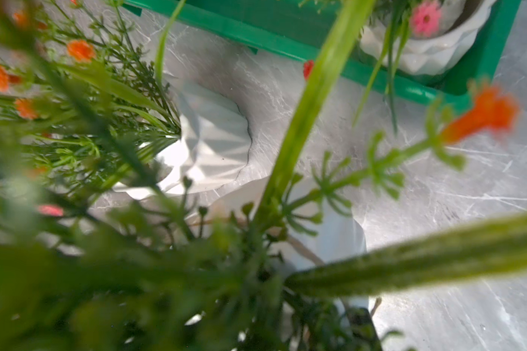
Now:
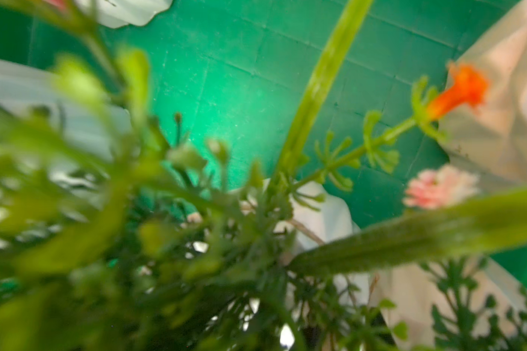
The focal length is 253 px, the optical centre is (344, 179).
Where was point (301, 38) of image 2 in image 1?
out of view
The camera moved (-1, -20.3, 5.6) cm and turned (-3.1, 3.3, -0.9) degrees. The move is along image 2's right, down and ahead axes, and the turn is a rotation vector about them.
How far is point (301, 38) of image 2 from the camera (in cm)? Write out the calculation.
Same point in image 1: out of view, so can't triangulate
Estimated depth ≈ 15.1 cm
